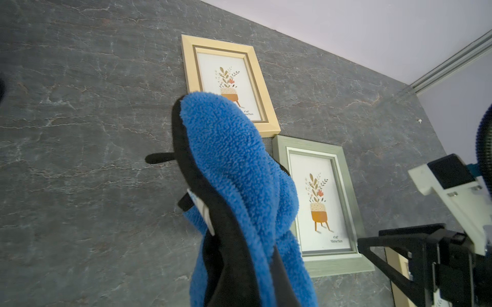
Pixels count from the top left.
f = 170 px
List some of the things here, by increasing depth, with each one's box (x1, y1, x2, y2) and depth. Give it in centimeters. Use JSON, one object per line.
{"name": "green picture frame", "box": [272, 135, 375, 278], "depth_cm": 25.8}
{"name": "light wooden picture frame", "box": [272, 135, 374, 277], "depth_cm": 28.0}
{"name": "light wooden picture frame", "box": [182, 35, 280, 137], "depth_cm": 32.7}

